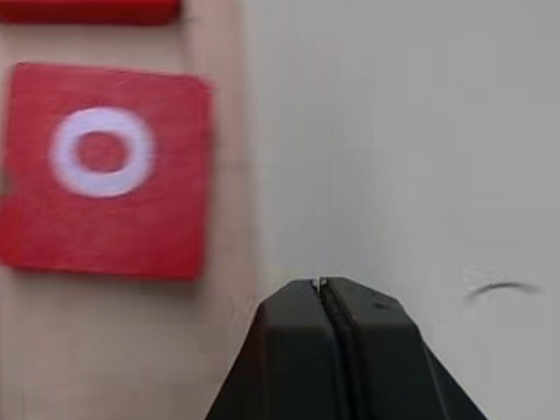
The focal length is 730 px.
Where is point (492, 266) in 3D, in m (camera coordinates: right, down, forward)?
(0.042, 0.011, 0.145)

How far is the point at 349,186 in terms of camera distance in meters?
0.14

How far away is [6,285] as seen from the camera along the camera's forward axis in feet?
0.37

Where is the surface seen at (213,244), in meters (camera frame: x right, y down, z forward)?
(-0.011, 0.006, 0.122)

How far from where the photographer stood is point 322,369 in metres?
0.07

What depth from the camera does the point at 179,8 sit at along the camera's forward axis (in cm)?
12.7

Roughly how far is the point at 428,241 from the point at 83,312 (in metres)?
0.07

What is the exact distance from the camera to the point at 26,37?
0.398 feet

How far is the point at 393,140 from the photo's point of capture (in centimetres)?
14.1

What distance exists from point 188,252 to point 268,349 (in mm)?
43

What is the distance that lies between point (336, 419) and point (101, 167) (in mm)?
63

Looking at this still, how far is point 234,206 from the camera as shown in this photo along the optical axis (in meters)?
0.12

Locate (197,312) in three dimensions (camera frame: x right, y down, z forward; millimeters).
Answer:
(-14, 17, 120)

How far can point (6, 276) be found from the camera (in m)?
0.11

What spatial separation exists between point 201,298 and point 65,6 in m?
0.05

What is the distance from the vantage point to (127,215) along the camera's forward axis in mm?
113

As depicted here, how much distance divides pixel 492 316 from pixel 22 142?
3.69 inches
